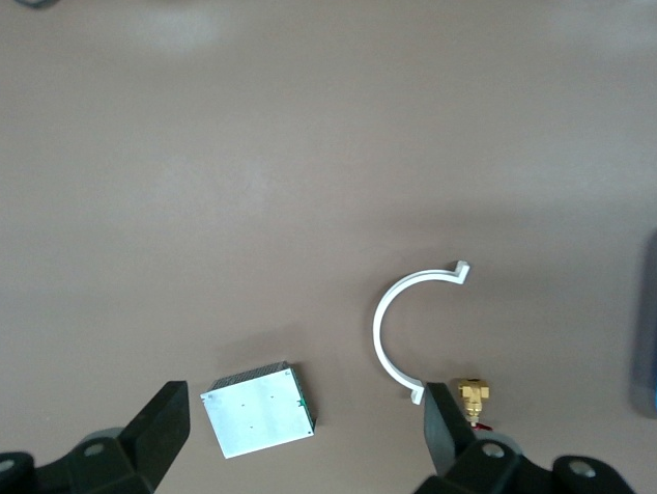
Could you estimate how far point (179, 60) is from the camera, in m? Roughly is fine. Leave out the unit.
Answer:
0.53
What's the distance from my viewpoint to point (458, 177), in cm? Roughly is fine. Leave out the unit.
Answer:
52
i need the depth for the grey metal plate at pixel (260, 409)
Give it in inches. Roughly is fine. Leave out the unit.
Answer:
21
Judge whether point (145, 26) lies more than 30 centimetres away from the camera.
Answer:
yes
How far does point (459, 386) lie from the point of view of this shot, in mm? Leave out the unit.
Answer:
539
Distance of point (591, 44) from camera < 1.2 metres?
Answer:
yes
